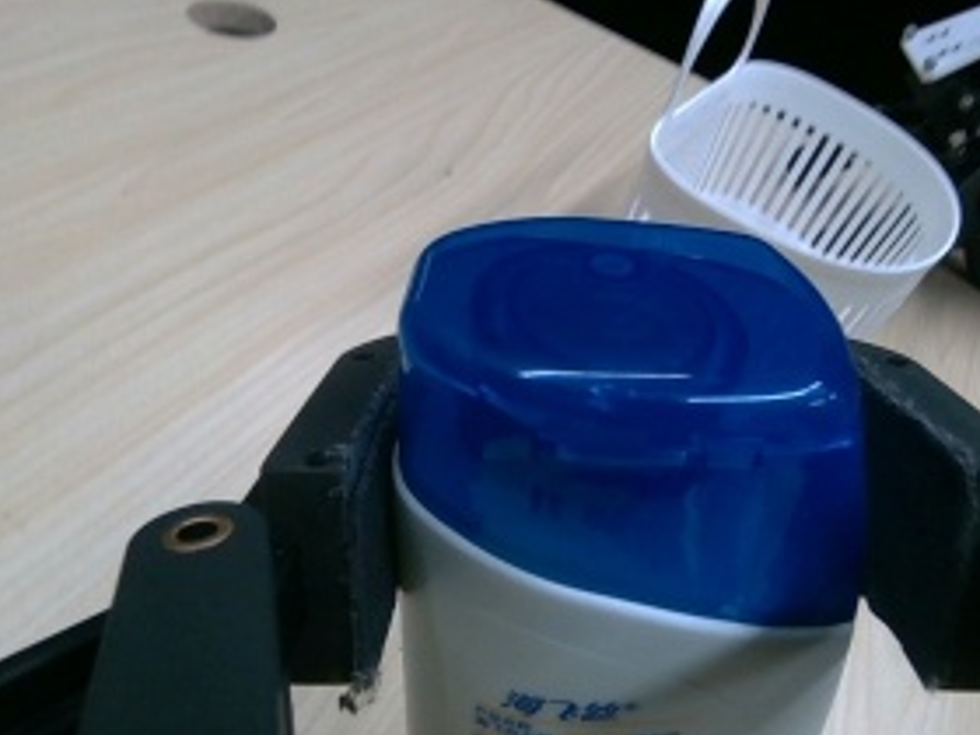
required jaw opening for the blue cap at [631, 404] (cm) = 4.7
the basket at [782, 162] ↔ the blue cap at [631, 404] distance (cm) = 33.5
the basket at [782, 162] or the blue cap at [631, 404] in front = blue cap
